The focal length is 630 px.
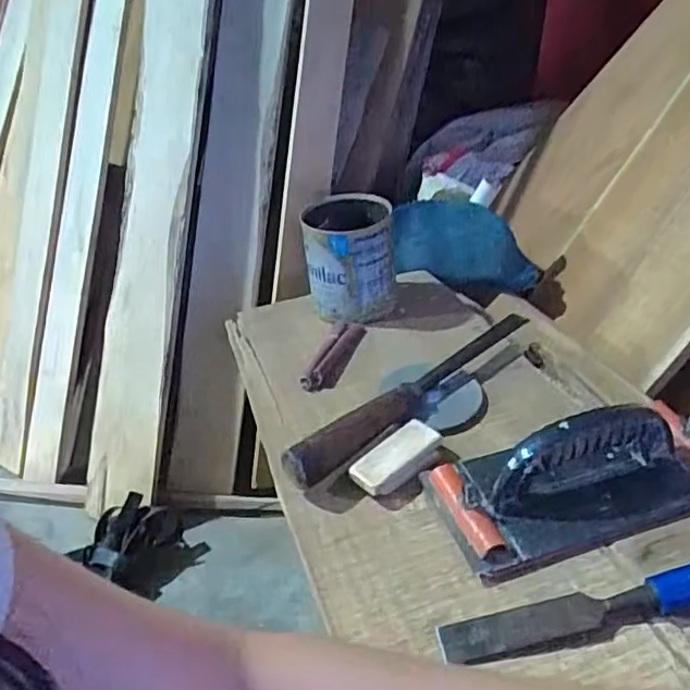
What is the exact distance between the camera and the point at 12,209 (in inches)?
40.41

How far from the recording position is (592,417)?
1.465 ft

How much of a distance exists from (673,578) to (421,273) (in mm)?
478

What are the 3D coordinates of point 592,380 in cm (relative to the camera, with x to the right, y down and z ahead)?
(23.9, 3.4, 61.1)

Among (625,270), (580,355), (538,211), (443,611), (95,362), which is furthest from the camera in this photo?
(95,362)

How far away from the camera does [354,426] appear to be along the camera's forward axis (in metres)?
0.528

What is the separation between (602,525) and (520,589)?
3.12 inches

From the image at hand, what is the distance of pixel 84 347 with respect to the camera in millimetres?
1005

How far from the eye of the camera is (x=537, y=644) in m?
0.386

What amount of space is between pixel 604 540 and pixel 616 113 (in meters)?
0.639

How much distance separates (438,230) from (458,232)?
0.026m

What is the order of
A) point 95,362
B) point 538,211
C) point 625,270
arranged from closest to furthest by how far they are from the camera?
point 625,270, point 538,211, point 95,362

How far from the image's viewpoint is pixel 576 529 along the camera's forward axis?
0.449m

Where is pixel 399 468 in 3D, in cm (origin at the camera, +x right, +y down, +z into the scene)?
(4.4, 9.8, 50.3)

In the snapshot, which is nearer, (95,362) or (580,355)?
(580,355)

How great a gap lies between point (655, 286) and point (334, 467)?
1.391ft

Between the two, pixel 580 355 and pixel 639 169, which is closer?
pixel 580 355

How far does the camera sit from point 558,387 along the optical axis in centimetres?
59.3

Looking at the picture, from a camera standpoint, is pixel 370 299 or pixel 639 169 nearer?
pixel 370 299

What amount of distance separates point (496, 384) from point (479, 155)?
0.548 meters

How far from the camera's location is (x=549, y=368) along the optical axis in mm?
627

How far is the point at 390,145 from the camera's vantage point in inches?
39.35

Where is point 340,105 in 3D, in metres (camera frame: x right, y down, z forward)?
(-0.007, -0.340, 0.897)
